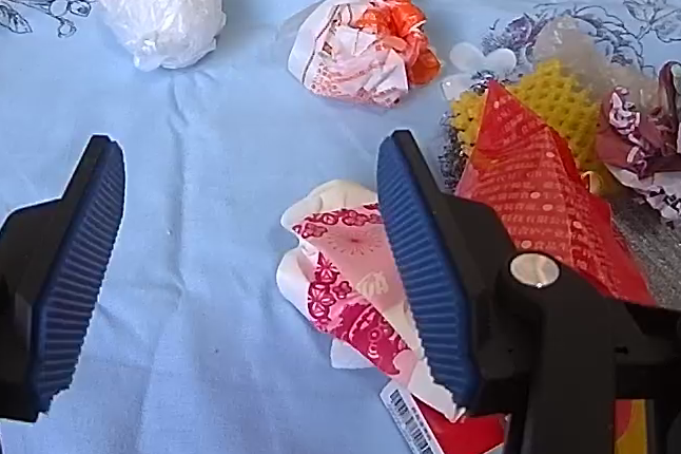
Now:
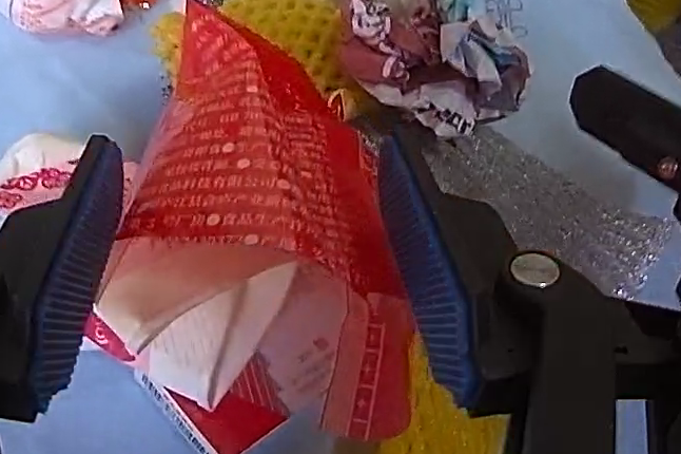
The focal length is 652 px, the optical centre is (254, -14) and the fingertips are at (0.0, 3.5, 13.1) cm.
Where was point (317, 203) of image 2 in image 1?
[588, 257]
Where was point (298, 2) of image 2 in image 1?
[563, 95]
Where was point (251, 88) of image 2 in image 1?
[548, 157]
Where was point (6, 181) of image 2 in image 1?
[311, 215]
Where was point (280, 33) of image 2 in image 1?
[550, 119]
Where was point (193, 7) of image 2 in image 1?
[494, 89]
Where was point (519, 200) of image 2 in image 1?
out of view
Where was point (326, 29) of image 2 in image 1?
[583, 119]
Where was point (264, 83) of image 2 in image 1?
[557, 156]
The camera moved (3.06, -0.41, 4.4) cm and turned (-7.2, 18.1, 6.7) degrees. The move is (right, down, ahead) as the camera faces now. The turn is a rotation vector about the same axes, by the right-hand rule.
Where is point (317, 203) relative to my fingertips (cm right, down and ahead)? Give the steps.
Match in image 1: (588, 257)
Lens distortion: too large to triangulate
Depth ≈ 12.1 cm
Right of the camera ≈ 1.2 cm
Down from the camera ≈ 4.2 cm
Offset = (right, down, depth) - fingertips = (1.2, 4.2, 12.1) - (0.0, 3.5, 13.1) = (1.2, 0.7, -1.0) cm
Would the fingertips close on that exact spot? yes
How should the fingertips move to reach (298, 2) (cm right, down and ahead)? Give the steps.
Match in image 1: (563, 95)
Lens distortion: too large to triangulate
Depth ≈ 21.8 cm
Right of the camera = (x - centre x) · depth / focal length = (298 - 254) · 21.8 / 652 = 1.5 cm
Down from the camera = (y - centre y) · depth / focal length = (2 - (-14)) · 21.8 / 652 = 0.5 cm
Offset = (right, down, depth) - fingertips = (1.5, 0.5, 21.8) - (0.0, 3.5, 13.1) = (1.5, -3.0, 8.7) cm
Would the fingertips close on that exact spot? no
